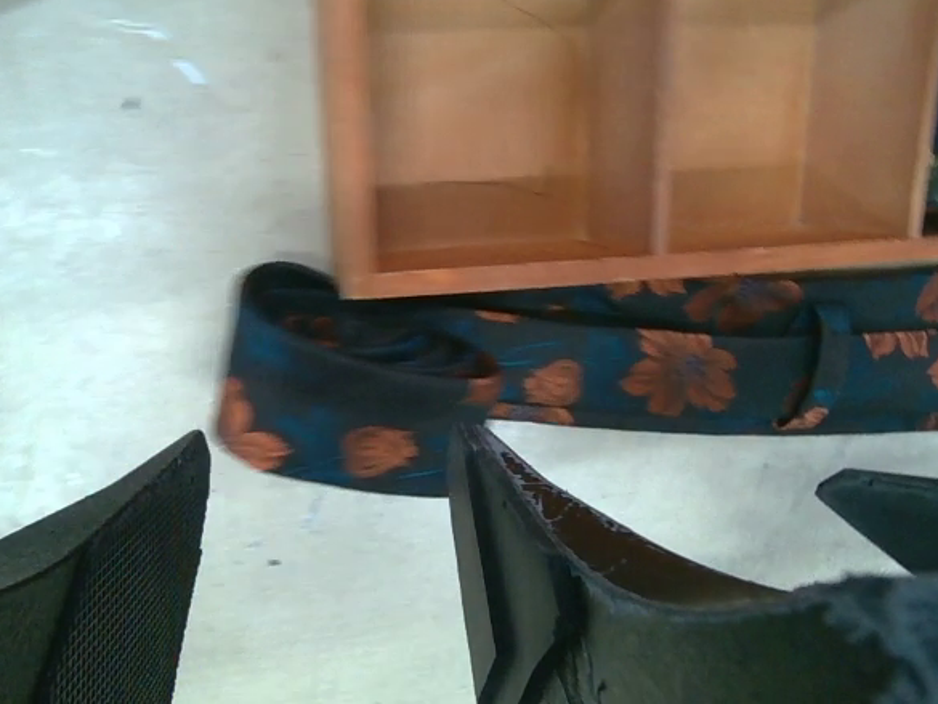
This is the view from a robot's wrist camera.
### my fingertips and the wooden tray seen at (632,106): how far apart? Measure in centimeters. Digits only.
13.2

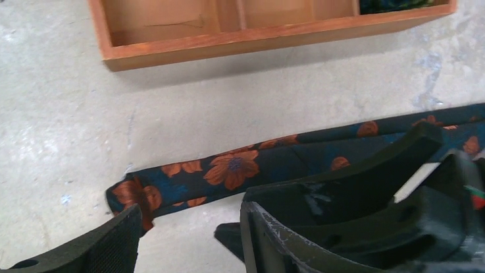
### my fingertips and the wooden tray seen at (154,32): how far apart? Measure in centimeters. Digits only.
13.7

